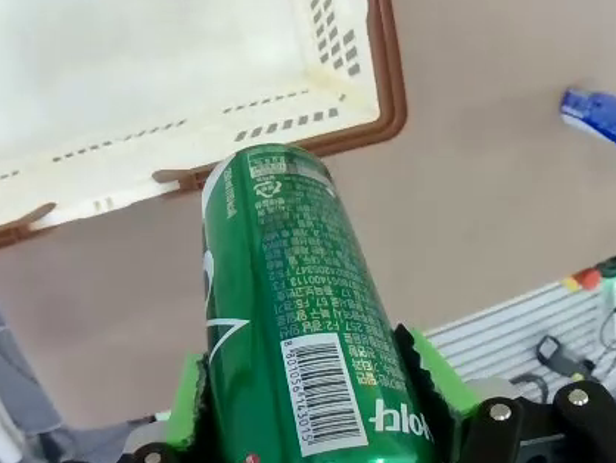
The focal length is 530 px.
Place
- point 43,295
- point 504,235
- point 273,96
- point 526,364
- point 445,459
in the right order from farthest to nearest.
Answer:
point 526,364 → point 504,235 → point 43,295 → point 273,96 → point 445,459

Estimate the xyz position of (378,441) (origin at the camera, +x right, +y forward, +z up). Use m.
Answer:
(0.013, 0.094, -0.039)

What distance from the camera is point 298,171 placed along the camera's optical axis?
6.51 inches

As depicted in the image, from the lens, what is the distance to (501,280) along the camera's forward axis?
2.199 ft

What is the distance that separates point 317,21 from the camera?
0.45 m

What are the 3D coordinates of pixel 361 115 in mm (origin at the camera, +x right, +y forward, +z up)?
(35, 334, 74)

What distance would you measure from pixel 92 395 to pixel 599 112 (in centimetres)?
67.2

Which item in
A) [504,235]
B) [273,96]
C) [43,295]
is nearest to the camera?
[273,96]

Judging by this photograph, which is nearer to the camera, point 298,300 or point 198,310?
point 298,300

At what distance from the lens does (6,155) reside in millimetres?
447

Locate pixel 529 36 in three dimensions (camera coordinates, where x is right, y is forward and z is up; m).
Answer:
(0.250, 0.535, 0.217)

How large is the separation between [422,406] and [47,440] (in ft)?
6.52

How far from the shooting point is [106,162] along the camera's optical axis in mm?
366

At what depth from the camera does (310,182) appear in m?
0.16

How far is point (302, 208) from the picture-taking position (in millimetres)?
150

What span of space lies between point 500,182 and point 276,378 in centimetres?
55.9

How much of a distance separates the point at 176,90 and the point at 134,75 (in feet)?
0.13

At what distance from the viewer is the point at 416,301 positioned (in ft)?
2.12

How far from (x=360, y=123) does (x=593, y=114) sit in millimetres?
360

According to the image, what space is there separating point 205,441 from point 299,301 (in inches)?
1.50

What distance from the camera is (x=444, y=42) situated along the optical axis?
51.5 centimetres

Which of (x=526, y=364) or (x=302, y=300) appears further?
(x=526, y=364)

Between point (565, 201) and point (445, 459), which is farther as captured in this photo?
point (565, 201)
